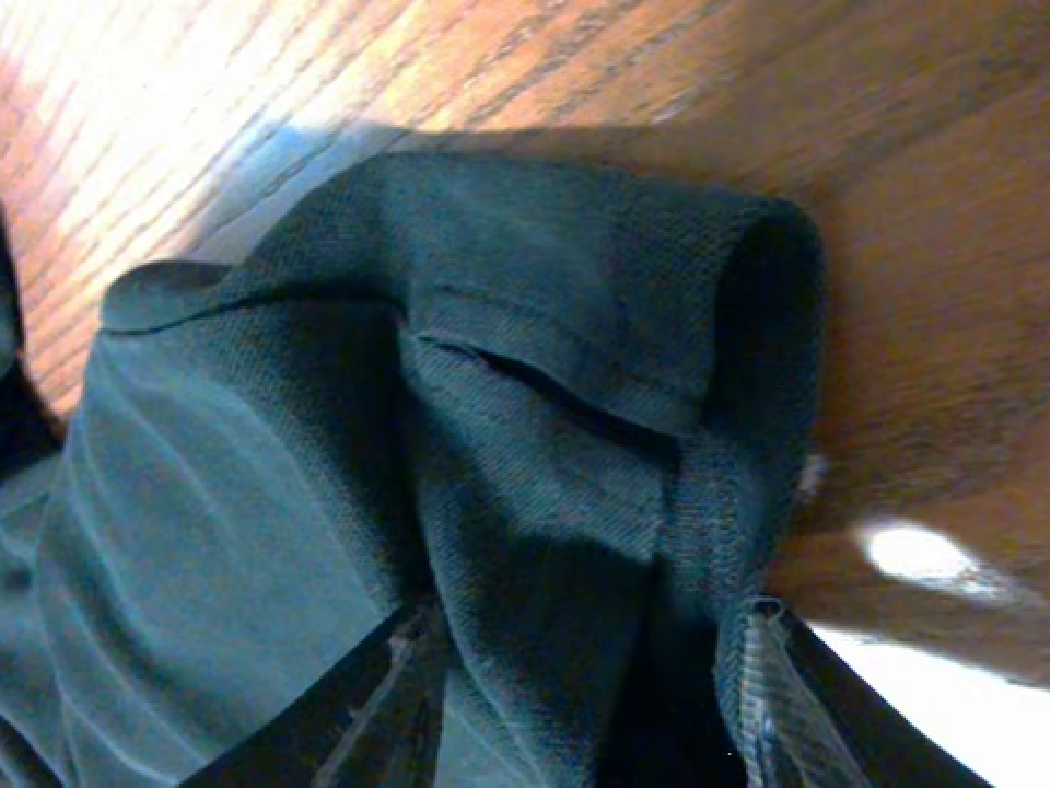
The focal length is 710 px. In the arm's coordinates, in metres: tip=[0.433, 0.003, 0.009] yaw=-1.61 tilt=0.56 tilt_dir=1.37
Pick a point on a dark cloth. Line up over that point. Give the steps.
Dark cloth: at (462, 408)
Where the gripper would land: (608, 630)
Gap right in the picture ~ -0.029 m
Gap up in the picture ~ 0.026 m
Picture right, in the arm's axes = (cos(yaw), sin(yaw)) = (cos(-1.61), sin(-1.61)) = (-0.039, -0.999)
Picture up, in the arm's axes = (-sin(yaw), cos(yaw)) = (0.999, -0.039)
Move = gap right * picture right + gap up * picture up = -0.029 * (-0.039, -0.999) + 0.026 * (0.999, -0.039) = (0.027, 0.028) m
Goal = tip + move = (0.433, 0.003) + (0.027, 0.028) = (0.460, 0.031) m
Distance to move = sqrt(0.027**2 + 0.028**2) = 0.039 m
Lined up already (within 0.02 m)? 0.039 >= 0.02, so no
